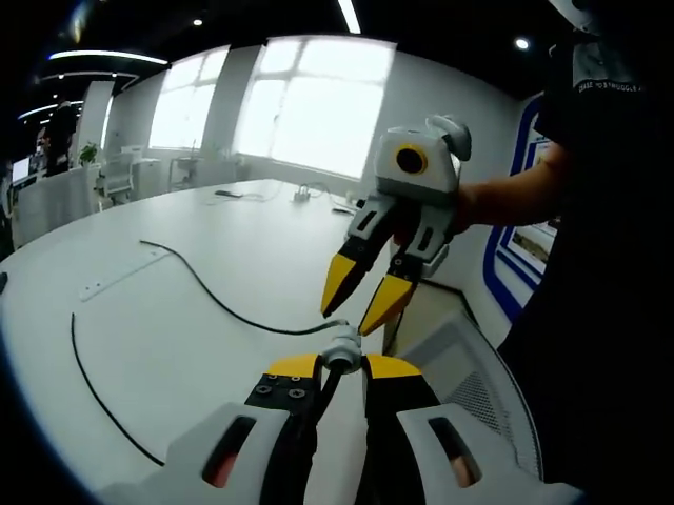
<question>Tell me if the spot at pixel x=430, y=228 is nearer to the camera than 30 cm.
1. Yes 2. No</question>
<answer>1</answer>
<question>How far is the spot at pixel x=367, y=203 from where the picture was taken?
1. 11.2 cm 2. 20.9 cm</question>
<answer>2</answer>
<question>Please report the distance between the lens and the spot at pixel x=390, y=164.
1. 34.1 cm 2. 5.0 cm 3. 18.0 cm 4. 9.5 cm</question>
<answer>3</answer>
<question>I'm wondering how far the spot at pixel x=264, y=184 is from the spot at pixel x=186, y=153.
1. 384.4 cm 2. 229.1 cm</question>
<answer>2</answer>
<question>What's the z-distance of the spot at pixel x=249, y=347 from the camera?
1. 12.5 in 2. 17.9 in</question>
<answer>1</answer>
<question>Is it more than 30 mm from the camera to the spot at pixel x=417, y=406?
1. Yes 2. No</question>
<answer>1</answer>
